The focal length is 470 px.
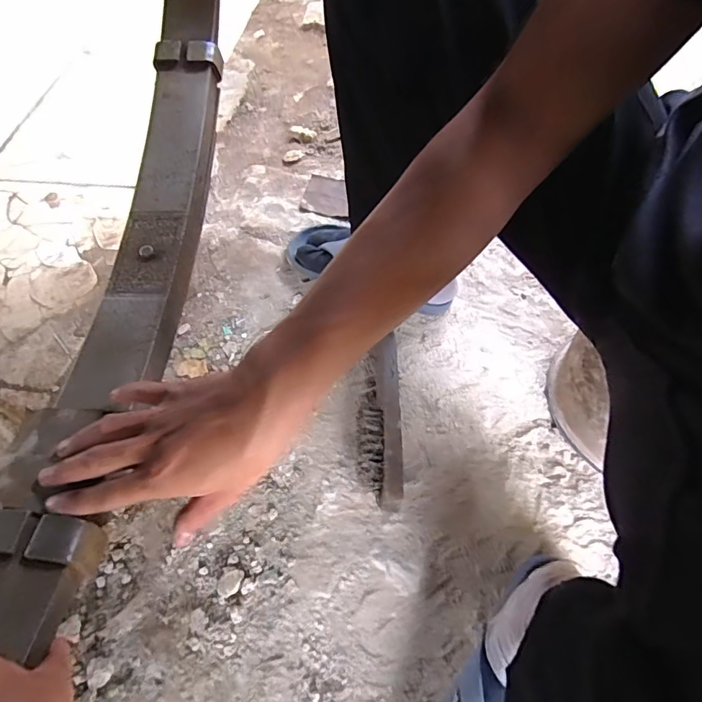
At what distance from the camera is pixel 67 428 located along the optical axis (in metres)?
0.346

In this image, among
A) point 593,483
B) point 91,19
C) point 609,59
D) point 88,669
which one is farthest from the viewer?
point 91,19

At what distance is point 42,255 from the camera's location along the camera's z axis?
2.492 feet

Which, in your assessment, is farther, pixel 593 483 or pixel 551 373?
pixel 551 373

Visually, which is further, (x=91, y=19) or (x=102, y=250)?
(x=91, y=19)

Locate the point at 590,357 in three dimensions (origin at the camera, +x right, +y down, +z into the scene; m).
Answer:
(0.261, 0.005, 0.537)

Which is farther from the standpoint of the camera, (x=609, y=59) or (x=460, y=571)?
(x=460, y=571)

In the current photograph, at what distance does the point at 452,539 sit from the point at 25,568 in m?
0.416

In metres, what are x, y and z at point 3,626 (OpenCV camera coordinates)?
(-0.197, 0.154, 0.272)

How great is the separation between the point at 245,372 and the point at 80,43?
1.657 m

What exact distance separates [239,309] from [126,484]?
41.4cm

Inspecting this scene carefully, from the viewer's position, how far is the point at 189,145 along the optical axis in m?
0.486

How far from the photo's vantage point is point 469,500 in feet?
1.887

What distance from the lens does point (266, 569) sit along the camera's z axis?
54.0cm

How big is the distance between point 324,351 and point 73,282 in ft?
2.082

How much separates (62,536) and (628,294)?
42.2cm

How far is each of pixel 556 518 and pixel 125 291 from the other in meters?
0.525

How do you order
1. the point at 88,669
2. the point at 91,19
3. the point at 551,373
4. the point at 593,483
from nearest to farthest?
1. the point at 88,669
2. the point at 593,483
3. the point at 551,373
4. the point at 91,19

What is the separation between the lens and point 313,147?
34.69 inches

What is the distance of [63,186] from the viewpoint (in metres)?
0.845

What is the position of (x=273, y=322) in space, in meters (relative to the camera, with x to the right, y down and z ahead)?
(-0.114, -0.043, 0.680)

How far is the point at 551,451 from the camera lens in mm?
608

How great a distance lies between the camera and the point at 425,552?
1.802 ft
